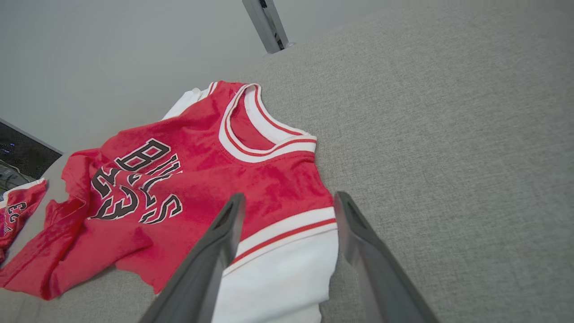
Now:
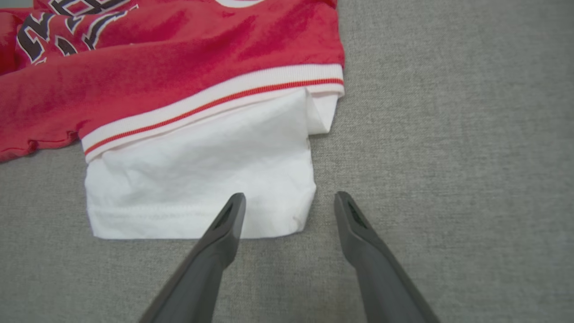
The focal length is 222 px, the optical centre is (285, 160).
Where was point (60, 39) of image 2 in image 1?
[123, 187]
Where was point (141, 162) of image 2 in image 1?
hidden
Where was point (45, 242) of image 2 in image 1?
out of view
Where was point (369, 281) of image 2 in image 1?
on the gripper
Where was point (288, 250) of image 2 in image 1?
out of view
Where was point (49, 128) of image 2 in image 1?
[121, 266]
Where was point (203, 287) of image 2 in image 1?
on the gripper
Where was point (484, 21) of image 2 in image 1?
[424, 165]
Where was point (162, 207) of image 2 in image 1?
out of view
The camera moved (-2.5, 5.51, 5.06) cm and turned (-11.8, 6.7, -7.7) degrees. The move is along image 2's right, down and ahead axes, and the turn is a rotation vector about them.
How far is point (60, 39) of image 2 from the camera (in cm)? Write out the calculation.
Same point in image 1: (123, 187)
Lens distortion: too large to triangulate
Depth by eye ~ 17.4 cm
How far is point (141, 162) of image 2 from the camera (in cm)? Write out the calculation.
Same point in image 1: hidden, so can't triangulate
Depth by eye ~ 10.4 cm
